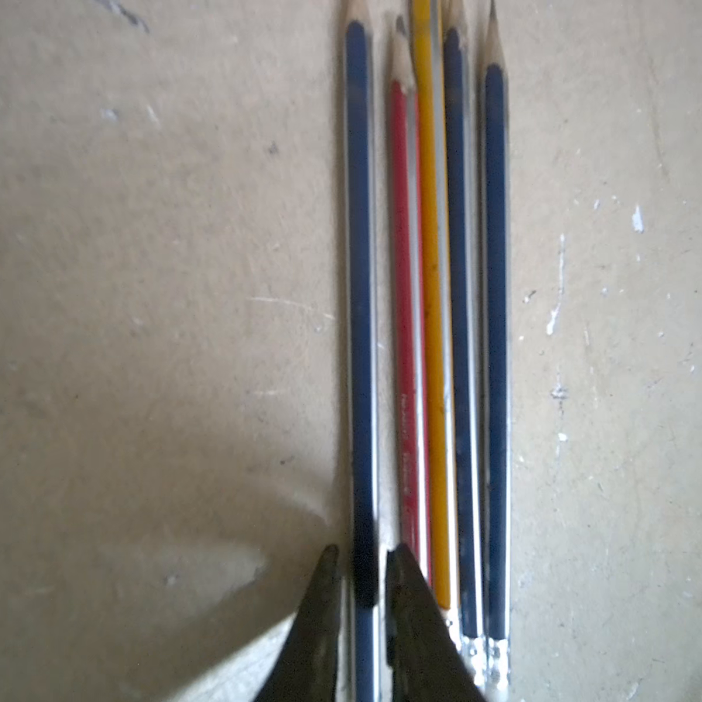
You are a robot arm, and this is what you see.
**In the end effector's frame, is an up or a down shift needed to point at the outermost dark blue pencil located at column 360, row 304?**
It's up.

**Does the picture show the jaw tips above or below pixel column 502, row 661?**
In the picture, the jaw tips are above pixel column 502, row 661.

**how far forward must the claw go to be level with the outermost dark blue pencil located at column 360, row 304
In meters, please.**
Estimated 0.028 meters.

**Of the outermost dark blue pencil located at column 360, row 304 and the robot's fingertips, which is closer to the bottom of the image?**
The robot's fingertips are nearer the bottom of the image than the outermost dark blue pencil located at column 360, row 304.

